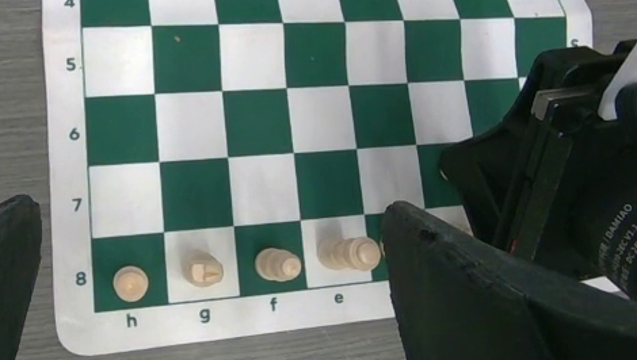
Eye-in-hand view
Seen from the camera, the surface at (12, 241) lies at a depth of 12.0 cm.
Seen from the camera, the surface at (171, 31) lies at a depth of 30.9 cm.
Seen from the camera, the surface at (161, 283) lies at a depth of 29.4 cm.
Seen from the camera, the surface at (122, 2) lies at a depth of 30.2 cm.
